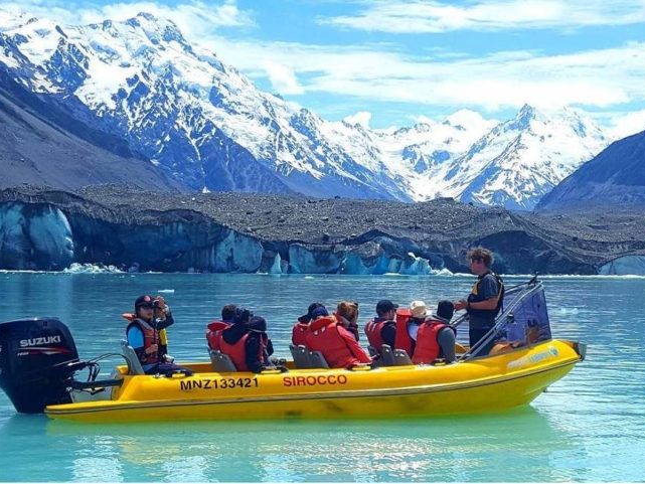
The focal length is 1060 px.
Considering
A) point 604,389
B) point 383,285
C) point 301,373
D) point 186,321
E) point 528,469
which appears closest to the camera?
point 528,469

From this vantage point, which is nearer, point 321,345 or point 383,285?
point 321,345

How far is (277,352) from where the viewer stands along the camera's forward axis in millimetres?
25971

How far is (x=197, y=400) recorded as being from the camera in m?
15.2

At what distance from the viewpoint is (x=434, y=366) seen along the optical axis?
1549cm

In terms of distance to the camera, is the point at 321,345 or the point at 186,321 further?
the point at 186,321

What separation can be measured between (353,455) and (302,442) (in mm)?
1007

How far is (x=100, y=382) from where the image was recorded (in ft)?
50.4

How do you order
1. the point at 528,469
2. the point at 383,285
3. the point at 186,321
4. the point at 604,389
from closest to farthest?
the point at 528,469, the point at 604,389, the point at 186,321, the point at 383,285

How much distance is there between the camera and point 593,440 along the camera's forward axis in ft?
48.1

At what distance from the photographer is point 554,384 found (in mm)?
19567

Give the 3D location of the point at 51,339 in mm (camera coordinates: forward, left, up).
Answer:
(15298, 3910, -1410)

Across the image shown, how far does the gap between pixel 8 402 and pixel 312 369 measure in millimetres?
5558

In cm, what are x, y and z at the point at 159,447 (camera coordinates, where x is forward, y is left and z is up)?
(1399, 216, -272)

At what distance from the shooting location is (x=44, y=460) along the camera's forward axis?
1342 cm

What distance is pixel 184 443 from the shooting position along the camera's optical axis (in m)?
14.2

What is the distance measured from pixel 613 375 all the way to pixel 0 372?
488 inches

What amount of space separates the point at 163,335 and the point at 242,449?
110 inches

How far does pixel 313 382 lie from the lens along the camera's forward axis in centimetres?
1528

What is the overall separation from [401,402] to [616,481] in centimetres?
386

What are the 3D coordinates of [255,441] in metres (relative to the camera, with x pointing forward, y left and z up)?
(14.30, 0.91, -2.70)

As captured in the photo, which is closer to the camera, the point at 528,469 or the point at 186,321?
the point at 528,469

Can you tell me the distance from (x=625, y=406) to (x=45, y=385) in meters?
9.35
